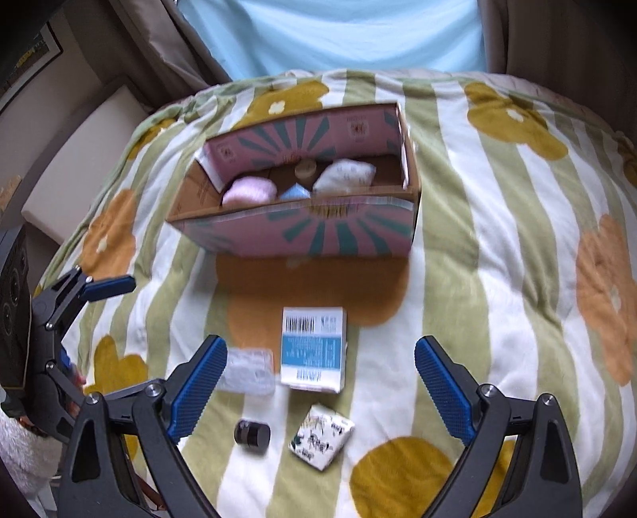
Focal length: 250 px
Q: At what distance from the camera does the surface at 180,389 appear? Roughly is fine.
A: Roughly 7 cm.
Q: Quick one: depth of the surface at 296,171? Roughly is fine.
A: Its depth is about 34 cm.
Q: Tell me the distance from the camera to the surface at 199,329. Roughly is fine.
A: The depth is 30 cm.
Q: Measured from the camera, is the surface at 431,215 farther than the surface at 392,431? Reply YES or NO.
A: YES.
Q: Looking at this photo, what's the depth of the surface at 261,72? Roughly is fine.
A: Somewhere near 77 cm.
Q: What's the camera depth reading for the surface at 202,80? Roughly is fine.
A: It's roughly 69 cm from the lens.
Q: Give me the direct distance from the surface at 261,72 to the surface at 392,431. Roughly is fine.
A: Straight line: 120 cm.
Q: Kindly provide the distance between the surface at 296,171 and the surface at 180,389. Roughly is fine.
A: ~33 cm
